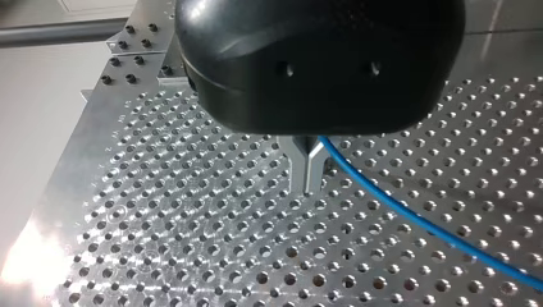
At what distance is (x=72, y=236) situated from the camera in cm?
32.3

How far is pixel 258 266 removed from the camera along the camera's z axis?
0.284 metres

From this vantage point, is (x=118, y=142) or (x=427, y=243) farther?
(x=118, y=142)

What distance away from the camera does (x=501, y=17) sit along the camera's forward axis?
401 mm

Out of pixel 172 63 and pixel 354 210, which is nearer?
pixel 354 210

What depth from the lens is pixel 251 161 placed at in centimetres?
34.2

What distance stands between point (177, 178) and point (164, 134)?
0.057m

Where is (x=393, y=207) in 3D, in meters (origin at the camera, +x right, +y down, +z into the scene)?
(0.087, 0.031, 0.288)

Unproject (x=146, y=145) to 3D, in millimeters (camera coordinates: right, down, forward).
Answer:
(-123, -19, 370)

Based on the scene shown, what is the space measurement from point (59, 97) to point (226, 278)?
1.520m

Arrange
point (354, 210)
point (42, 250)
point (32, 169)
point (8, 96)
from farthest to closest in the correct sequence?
point (8, 96), point (32, 169), point (42, 250), point (354, 210)

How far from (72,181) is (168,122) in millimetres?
102

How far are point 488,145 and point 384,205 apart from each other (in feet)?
0.333

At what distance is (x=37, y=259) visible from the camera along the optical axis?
0.316 meters

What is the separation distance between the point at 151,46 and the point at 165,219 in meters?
0.239

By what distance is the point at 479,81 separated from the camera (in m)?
0.355

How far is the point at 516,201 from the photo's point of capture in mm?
284

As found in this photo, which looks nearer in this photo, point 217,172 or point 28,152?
point 217,172

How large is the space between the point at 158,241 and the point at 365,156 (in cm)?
18.2

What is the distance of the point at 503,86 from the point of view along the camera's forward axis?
349mm

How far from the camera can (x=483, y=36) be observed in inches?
15.29

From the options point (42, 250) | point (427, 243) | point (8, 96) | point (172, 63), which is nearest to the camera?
point (427, 243)

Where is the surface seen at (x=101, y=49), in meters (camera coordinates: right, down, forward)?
(-0.742, -0.497, 1.666)
